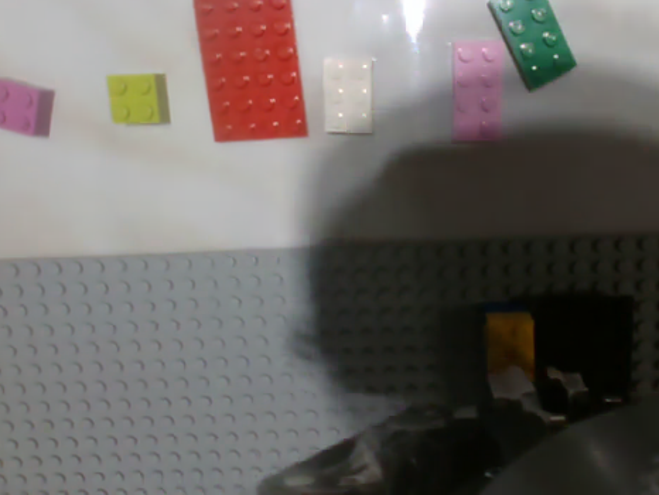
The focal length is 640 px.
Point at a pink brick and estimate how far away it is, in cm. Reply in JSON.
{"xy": [475, 54], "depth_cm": 21.2}
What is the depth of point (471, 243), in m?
0.23
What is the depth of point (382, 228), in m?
0.23
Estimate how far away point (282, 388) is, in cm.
24.6
